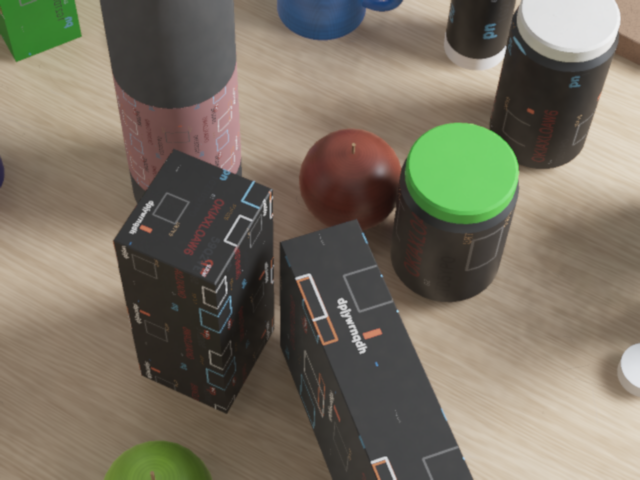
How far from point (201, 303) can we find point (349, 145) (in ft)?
0.732

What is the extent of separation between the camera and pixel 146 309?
0.865m

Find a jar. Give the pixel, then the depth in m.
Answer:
(553, 78), 0.967 m

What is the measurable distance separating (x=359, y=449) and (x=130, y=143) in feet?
1.003

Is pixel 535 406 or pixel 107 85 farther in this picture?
pixel 107 85

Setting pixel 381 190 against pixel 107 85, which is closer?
pixel 381 190

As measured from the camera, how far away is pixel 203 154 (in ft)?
3.130

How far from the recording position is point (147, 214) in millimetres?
815

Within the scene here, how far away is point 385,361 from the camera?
81.0cm

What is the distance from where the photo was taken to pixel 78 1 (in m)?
1.154

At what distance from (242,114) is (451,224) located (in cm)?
25.6

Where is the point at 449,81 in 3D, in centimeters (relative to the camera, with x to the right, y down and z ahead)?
(11.0, -13.4, 111.6)

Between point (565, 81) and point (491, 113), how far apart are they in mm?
118

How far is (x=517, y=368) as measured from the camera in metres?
0.975

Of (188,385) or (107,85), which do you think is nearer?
(188,385)

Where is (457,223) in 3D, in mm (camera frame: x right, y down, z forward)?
(95, -11, 909)

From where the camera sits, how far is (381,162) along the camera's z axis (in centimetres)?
98.7

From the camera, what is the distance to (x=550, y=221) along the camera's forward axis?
3.426 feet
